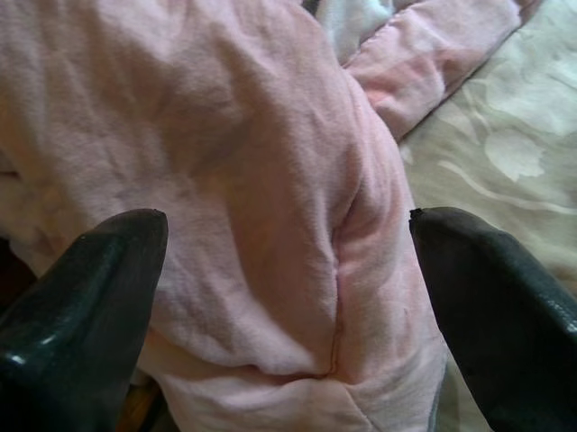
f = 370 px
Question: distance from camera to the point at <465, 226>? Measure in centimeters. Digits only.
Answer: 8.0

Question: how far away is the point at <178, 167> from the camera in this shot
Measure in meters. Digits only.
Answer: 0.110

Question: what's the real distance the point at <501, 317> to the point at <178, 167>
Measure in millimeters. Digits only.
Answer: 91

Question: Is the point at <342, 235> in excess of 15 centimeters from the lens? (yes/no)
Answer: no

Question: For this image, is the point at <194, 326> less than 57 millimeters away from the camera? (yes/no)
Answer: no

